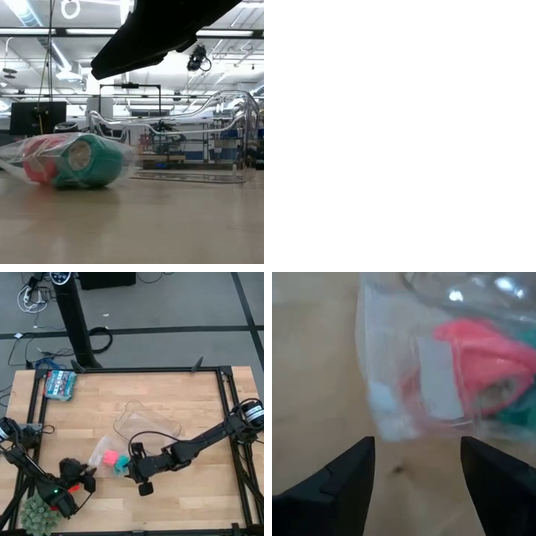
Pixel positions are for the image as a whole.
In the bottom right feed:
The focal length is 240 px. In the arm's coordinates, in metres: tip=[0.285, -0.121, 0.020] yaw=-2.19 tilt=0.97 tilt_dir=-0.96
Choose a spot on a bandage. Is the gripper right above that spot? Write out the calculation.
Bandage: at (482, 353)
Where the gripper would land: (393, 463)
Offset right in the image ≈ 0.041 m
Offset up in the image ≈ 0.063 m
Image right, in the arm's axes = (cos(yaw), sin(yaw)) = (cos(-2.19), sin(-2.19)) = (-0.580, -0.814)
Image up, in the arm's axes = (-sin(yaw), cos(yaw)) = (0.814, -0.580)
Move = offset right * image right + offset up * image up = 0.041 * (-0.580, -0.814) + 0.063 * (0.814, -0.580) = (0.028, -0.070) m
Target = tip + move = (0.285, -0.121) + (0.028, -0.070) = (0.313, -0.191) m
Length of the move = sqrt(0.028^2 + (-0.070)^2) = 0.075 m
Lined up (within 0.02 m)? 0.075 >= 0.02, so no
